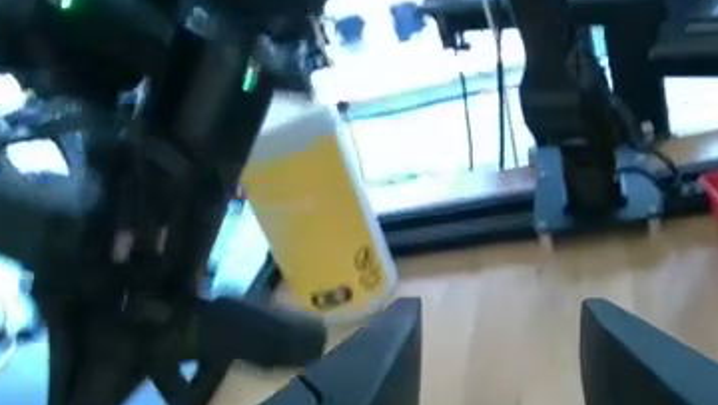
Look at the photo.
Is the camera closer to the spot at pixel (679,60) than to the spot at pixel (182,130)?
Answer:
no
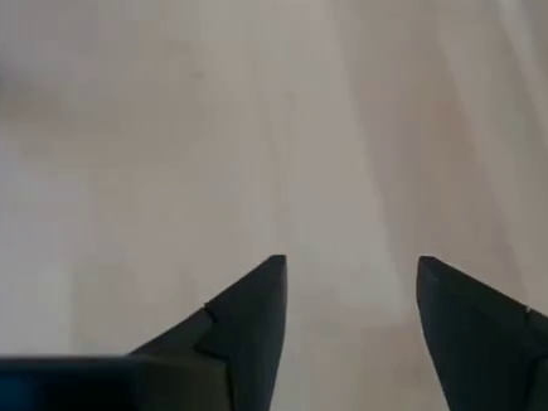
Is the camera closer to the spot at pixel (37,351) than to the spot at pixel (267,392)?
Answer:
no
